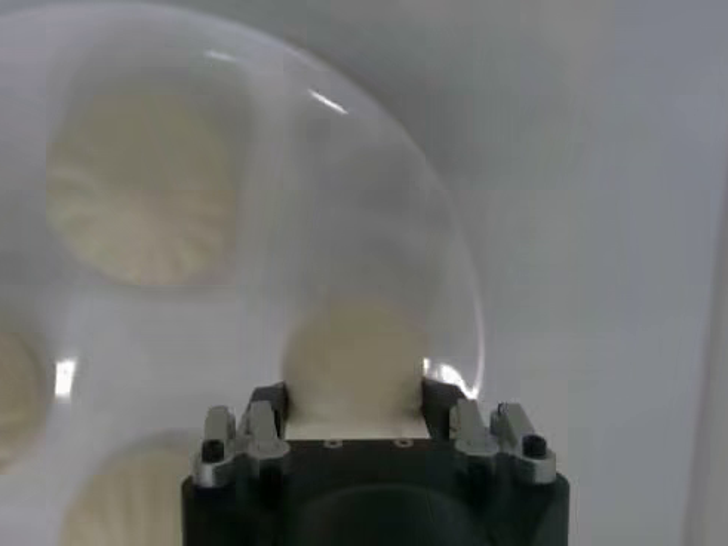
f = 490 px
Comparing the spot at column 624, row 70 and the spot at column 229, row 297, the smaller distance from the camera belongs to the spot at column 229, row 297.
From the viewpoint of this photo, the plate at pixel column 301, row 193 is 9.3in away.
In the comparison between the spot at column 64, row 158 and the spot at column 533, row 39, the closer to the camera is the spot at column 64, row 158.
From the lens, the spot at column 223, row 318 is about 9.3in away.
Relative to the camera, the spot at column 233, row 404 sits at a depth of 9.5in.
